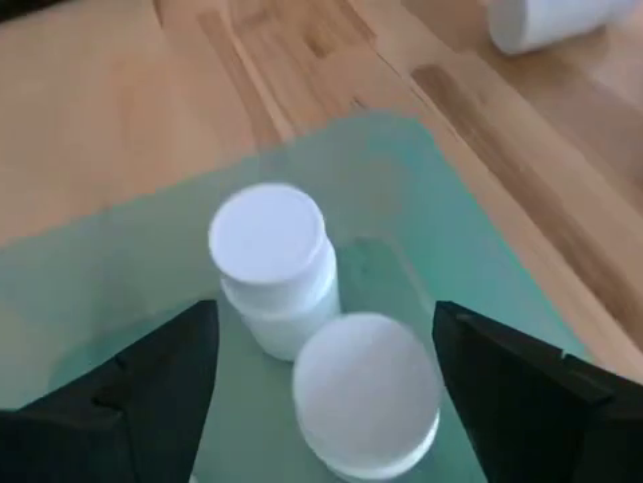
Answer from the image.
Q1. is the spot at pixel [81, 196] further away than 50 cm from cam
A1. no

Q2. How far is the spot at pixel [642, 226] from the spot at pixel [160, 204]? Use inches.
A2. roughly 9.2 in

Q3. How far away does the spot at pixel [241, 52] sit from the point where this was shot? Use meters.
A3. roughly 0.294 m

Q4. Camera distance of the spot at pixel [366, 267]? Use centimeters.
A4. roughly 20.2 cm

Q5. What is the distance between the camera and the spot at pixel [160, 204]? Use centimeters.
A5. roughly 23.1 cm

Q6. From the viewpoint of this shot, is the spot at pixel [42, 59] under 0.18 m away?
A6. no

